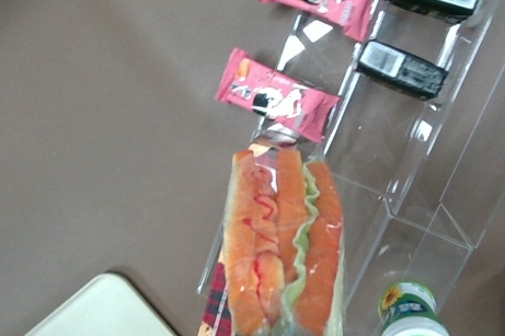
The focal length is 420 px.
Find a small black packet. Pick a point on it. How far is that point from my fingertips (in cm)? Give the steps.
Where the fingertips would meet: pixel (285, 327), depth ≈ 15.5 cm
Small black packet: pixel (402, 71), depth ≈ 34.2 cm
Forward = object depth - fingertip depth = 34.2 - 15.5 = 18.7 cm
Right of the fingertips ≈ 8.3 cm
Down from the fingertips ≈ -14.3 cm
Straight-line distance = sqrt(forward^2 + right^2 + down^2) = sqrt(18.7^2 + 8.3^2 + (-14.3)^2) = 25.0 cm
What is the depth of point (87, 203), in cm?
56.7
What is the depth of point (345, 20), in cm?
41.1
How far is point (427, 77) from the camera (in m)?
0.34
